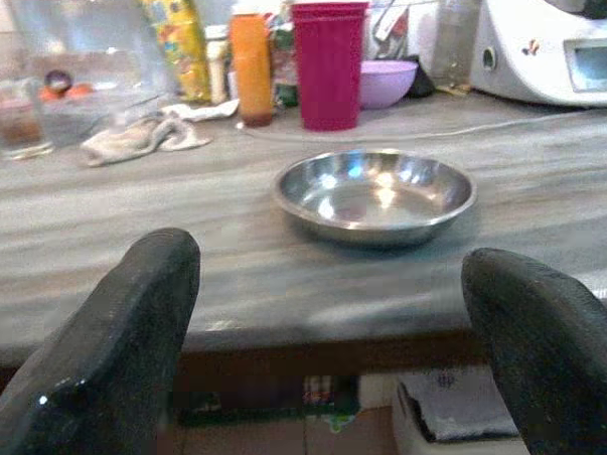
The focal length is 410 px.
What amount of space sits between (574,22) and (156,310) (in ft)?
2.372

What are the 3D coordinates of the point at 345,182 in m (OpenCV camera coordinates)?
(0.038, -0.040, 0.365)

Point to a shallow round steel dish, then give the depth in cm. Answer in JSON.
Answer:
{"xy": [373, 194], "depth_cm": 35.0}

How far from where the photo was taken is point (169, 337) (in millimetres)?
81

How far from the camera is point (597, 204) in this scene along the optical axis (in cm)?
32.8

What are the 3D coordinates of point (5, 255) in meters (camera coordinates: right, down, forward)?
(-0.229, 0.021, 0.312)

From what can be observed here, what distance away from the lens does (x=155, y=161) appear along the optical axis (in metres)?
0.493

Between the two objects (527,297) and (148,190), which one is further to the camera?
(148,190)

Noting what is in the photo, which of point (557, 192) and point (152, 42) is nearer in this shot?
point (557, 192)

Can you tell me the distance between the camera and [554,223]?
12.02 inches

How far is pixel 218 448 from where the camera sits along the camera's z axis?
3.017 feet

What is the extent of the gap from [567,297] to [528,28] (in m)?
0.655

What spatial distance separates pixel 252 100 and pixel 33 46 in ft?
1.533

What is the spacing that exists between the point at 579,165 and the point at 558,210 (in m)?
0.119

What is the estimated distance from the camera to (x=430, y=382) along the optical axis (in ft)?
2.385

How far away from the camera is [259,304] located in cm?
24.2

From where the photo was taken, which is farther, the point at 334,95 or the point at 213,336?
the point at 334,95

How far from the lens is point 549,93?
0.563m
